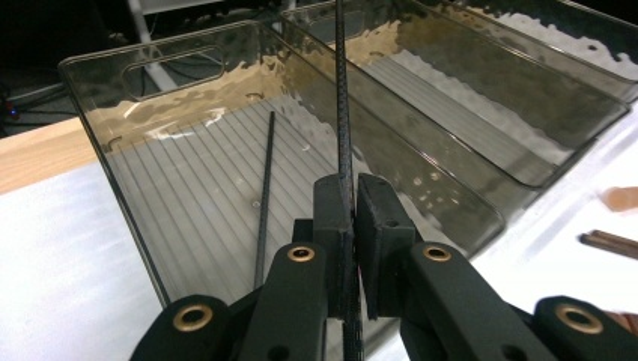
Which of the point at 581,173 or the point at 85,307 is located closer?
the point at 85,307

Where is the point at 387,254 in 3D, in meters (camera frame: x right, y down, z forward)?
(0.016, 0.018, 0.078)

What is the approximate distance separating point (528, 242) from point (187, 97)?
0.31 metres

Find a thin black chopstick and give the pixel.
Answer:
(342,97)

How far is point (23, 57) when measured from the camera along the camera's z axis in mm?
1243

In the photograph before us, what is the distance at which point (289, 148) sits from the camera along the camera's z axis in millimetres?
292

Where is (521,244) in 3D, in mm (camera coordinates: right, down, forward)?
(155, 49, 248)

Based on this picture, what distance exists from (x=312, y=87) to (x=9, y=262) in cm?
23.6

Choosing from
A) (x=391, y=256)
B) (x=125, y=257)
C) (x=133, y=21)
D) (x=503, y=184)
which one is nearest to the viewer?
(x=391, y=256)

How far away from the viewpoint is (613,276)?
23.7cm

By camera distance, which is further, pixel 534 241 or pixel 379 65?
pixel 379 65

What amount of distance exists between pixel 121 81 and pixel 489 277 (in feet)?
1.03

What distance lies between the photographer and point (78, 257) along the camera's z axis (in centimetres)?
21.1

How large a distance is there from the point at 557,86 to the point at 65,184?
40.8cm

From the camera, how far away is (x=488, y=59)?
12.52 inches

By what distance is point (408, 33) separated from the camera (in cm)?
38.9

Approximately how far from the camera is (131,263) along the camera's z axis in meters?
0.21

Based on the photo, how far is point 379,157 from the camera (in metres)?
0.23
